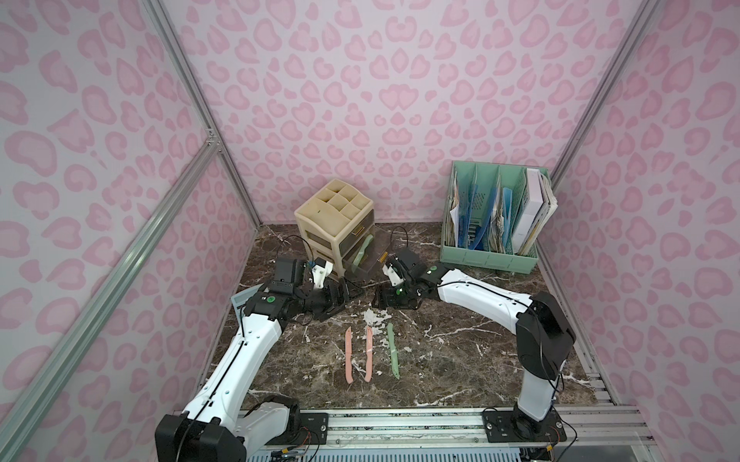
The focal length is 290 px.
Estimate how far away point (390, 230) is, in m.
1.215
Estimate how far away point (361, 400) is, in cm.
79.7
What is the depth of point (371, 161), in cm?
106.6
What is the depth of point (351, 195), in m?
0.951
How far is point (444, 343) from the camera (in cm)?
89.9
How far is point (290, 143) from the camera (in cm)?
100.3
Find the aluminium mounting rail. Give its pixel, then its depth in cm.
(448, 430), 76.0 cm
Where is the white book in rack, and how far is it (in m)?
(539, 203), 0.937 m
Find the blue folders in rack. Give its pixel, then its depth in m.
(467, 203), 0.986 m
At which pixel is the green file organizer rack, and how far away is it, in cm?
(493, 212), 95.1 cm
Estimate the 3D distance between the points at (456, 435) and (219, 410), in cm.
59.5
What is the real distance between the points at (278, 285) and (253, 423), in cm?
25.5
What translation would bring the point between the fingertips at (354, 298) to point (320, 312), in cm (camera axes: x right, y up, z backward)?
-7.3, -2.0, 7.3
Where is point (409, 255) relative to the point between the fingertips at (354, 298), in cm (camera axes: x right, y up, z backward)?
13.9, 11.8, 6.2
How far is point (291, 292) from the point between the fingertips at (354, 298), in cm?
20.0
